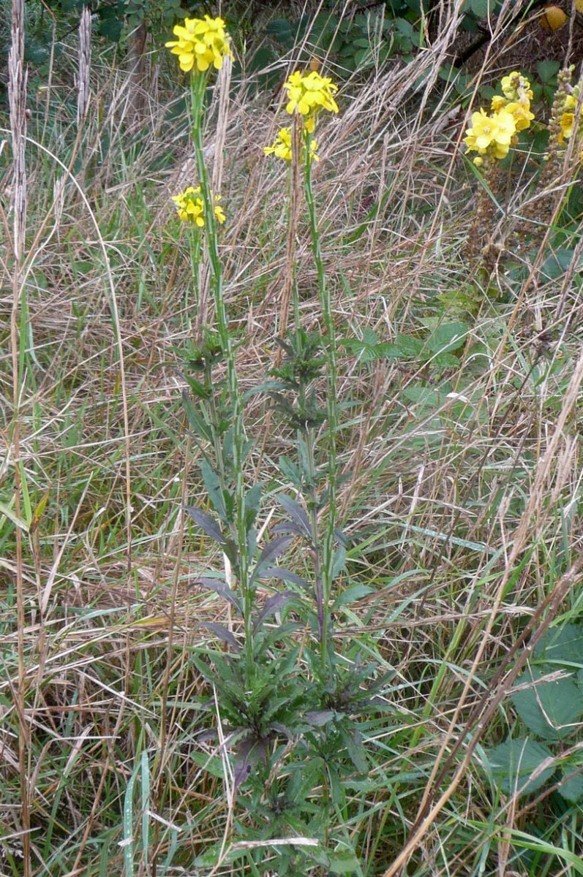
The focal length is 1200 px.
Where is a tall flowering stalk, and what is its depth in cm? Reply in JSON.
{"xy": [205, 216], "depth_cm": 77.5}
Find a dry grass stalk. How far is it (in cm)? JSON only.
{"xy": [84, 64], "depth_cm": 105.9}
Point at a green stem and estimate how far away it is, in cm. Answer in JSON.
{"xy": [230, 362], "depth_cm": 80.6}
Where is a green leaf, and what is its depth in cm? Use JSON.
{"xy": [520, 766], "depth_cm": 97.1}
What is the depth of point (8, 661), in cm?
105.4
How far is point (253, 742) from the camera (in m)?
0.84
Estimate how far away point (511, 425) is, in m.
1.32
